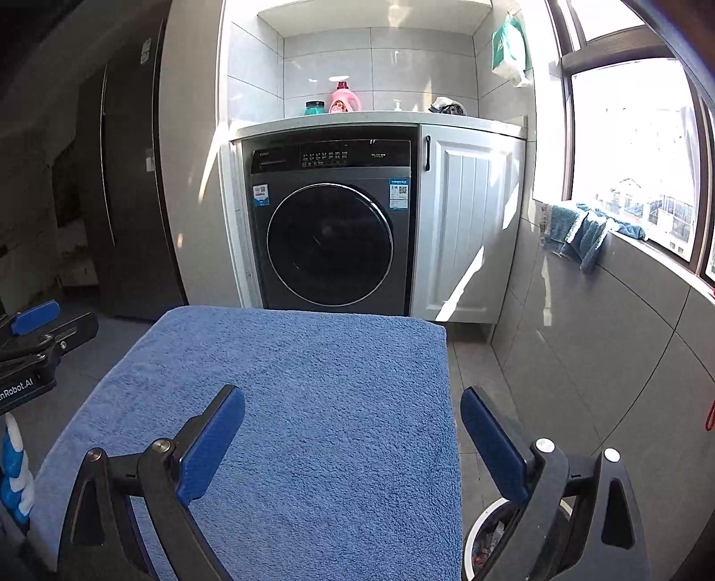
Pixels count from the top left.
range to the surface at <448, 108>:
995 mm.
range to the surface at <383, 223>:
907 mm.
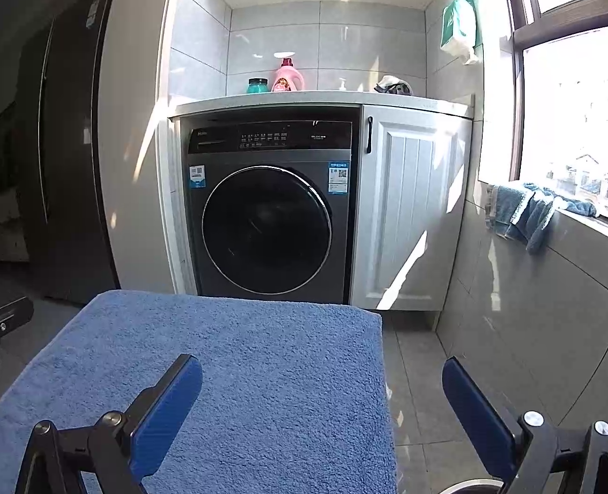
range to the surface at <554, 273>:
446 mm.
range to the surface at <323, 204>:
960 mm.
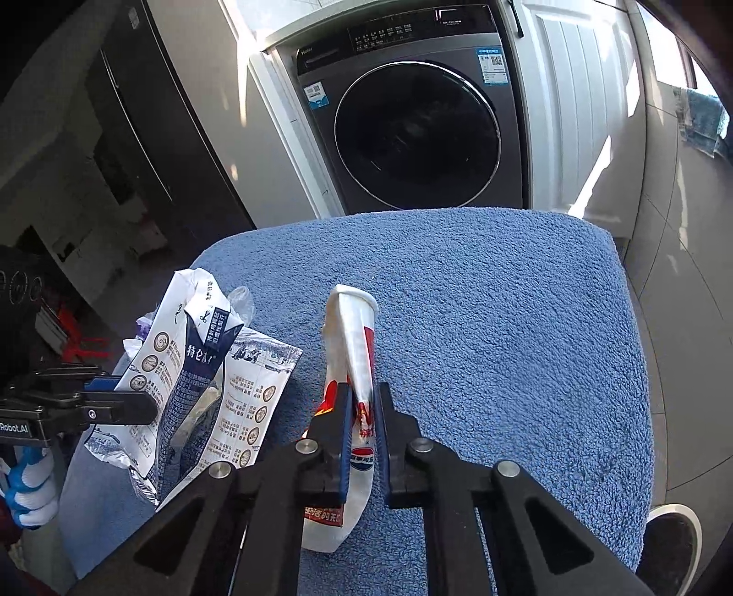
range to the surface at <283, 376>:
164 mm.
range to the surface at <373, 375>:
120 mm.
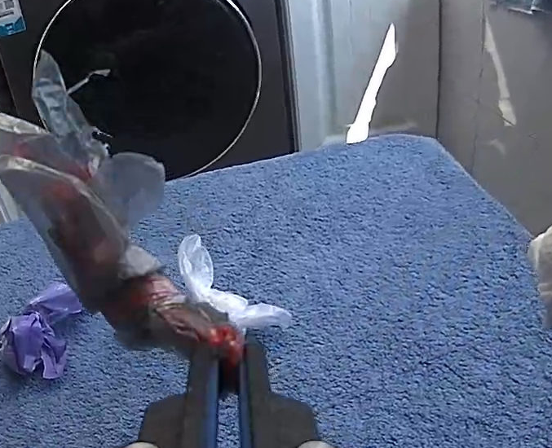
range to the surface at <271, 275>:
422 mm.
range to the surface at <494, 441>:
276 mm.
